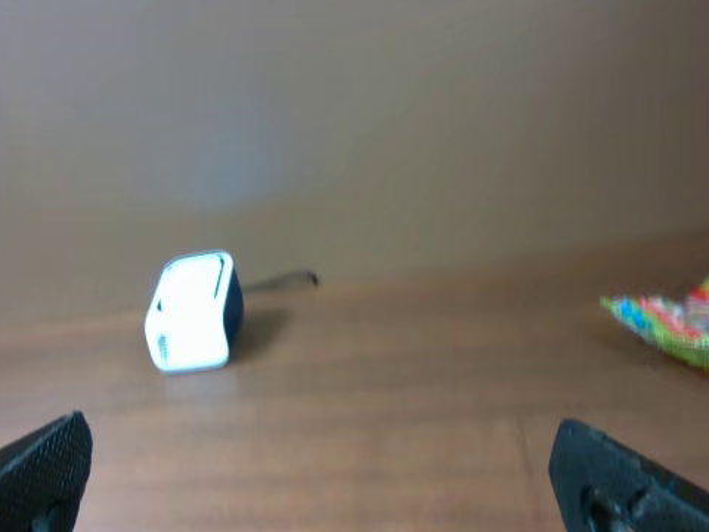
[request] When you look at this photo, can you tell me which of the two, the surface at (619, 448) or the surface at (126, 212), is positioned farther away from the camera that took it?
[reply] surface at (126, 212)
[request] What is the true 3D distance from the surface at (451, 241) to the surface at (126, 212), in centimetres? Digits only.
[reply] 43.3
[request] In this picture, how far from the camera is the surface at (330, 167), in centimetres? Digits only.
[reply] 59.2
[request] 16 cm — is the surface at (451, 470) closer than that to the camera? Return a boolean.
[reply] false
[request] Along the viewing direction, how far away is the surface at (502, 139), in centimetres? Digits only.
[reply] 57.2
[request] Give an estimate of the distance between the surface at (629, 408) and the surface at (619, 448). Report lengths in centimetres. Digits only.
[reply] 33.1
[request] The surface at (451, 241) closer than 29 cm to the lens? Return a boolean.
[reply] false
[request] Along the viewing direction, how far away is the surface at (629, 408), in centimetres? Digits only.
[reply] 36.2
